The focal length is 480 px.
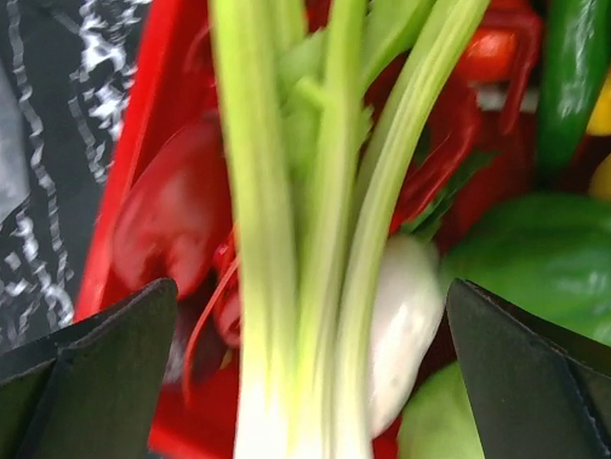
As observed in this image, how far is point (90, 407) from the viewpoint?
9.4cm

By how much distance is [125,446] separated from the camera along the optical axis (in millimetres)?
110

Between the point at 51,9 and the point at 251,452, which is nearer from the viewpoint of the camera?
the point at 251,452

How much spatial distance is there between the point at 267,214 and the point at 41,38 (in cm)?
25.0

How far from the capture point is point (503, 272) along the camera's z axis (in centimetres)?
18.5

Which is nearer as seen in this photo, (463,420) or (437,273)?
(463,420)

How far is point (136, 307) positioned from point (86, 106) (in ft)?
0.78

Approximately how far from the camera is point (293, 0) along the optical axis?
0.17 m

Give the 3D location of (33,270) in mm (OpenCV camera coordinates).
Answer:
(-196, 29, 345)

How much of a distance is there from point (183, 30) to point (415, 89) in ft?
0.36

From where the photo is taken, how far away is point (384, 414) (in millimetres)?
247

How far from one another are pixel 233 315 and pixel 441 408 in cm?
10.8

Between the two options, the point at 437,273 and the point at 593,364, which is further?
the point at 437,273

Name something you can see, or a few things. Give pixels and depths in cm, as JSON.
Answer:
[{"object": "pale green vegetable", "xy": [445, 453], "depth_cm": 21.1}, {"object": "leek", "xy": [287, 296], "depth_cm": 15.8}, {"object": "green pepper", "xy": [566, 260], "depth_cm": 16.6}]

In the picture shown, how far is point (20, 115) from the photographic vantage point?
0.32 m

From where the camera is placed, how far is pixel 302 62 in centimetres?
16.1

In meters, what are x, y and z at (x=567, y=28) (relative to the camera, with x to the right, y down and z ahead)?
(0.102, -0.078, 0.180)

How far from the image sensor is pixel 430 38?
0.16 metres
